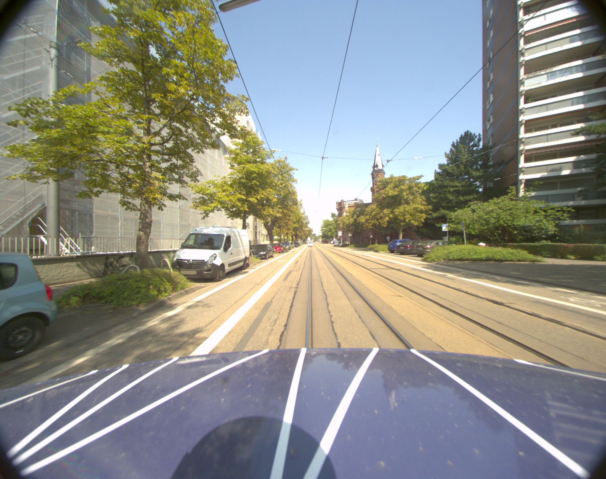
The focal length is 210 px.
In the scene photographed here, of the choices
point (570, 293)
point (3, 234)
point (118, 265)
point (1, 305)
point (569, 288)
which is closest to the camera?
point (1, 305)

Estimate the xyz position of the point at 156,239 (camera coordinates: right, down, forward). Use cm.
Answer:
(-1569, -22, 2261)

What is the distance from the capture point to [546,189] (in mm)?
20674

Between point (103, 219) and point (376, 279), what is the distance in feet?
67.9

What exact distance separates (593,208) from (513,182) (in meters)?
5.91

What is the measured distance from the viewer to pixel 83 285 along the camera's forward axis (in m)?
8.31

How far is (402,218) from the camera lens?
2619 centimetres

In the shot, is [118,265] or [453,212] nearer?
[118,265]

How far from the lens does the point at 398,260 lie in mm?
19993

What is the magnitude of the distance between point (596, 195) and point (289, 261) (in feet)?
87.1

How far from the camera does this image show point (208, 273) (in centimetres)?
862

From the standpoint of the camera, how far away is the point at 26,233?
44.6ft

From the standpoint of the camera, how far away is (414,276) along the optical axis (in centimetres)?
1079

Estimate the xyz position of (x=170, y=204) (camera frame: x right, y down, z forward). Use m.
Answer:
(-5.21, -1.47, 8.28)

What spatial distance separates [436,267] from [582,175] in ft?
56.6

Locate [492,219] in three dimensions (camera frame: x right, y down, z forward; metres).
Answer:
(16.49, -1.96, 18.65)

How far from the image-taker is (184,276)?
8.39 meters

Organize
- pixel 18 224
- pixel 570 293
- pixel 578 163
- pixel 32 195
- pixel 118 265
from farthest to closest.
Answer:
pixel 578 163 > pixel 32 195 > pixel 18 224 > pixel 118 265 > pixel 570 293

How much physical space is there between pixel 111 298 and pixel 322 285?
6527mm

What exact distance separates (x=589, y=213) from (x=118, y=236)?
137ft

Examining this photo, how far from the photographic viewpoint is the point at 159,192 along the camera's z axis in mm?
7270

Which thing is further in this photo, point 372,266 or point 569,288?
point 372,266

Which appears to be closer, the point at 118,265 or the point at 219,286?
the point at 219,286
